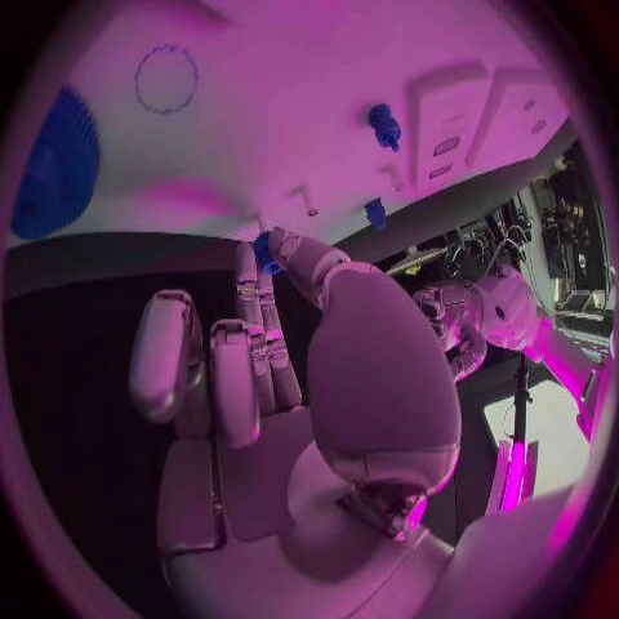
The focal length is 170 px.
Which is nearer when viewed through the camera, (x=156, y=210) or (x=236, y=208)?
(x=156, y=210)

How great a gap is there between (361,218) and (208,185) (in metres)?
0.18

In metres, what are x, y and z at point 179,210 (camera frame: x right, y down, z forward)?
(-0.081, -0.051, 0.089)

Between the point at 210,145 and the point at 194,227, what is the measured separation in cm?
6.4

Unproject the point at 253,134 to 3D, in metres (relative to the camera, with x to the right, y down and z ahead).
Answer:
(-0.025, -0.069, 0.067)

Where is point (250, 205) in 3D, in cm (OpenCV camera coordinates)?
(-4.1, -6.2, 11.8)

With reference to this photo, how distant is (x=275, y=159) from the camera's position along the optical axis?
0.284ft

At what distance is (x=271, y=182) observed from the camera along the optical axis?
0.341 ft

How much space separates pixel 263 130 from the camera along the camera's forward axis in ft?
0.22

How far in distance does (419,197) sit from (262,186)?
0.648ft

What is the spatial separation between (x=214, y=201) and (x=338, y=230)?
16.3 centimetres

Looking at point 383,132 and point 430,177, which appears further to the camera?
point 430,177

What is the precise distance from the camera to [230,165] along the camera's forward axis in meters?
0.08

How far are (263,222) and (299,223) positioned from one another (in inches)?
1.72

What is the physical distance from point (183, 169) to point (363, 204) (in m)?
0.17

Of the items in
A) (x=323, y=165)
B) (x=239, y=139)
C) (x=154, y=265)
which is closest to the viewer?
(x=239, y=139)

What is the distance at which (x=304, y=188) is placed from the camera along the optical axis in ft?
0.40

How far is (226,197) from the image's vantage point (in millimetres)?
100

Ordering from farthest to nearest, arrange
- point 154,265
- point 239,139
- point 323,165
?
point 154,265, point 323,165, point 239,139

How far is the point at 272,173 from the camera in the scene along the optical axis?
0.10 metres

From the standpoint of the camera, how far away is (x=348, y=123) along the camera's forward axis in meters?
0.07

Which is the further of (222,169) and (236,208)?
(236,208)

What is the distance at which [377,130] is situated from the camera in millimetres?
71
